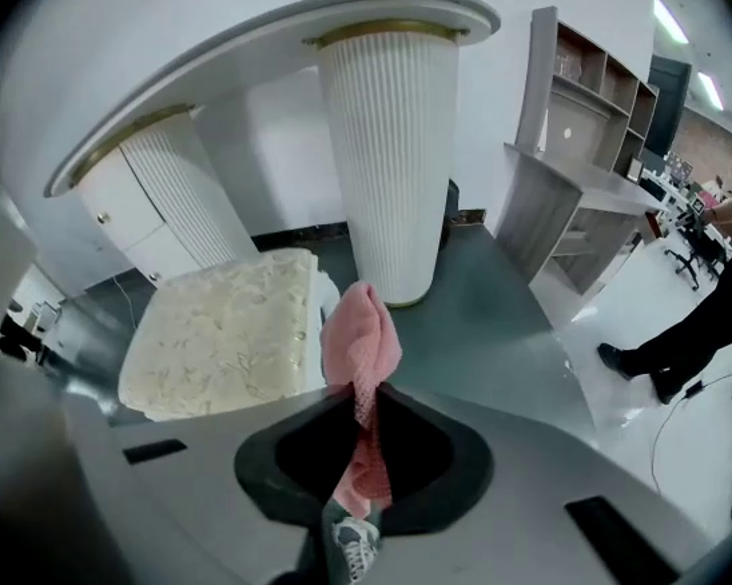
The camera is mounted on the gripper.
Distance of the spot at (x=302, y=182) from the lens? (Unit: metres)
The camera is 0.776m from the spot at (x=302, y=182).
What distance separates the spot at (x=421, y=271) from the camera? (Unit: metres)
The depth is 0.593m.
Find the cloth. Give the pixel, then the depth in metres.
(x=361, y=342), 0.111m
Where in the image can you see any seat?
(x=218, y=334)
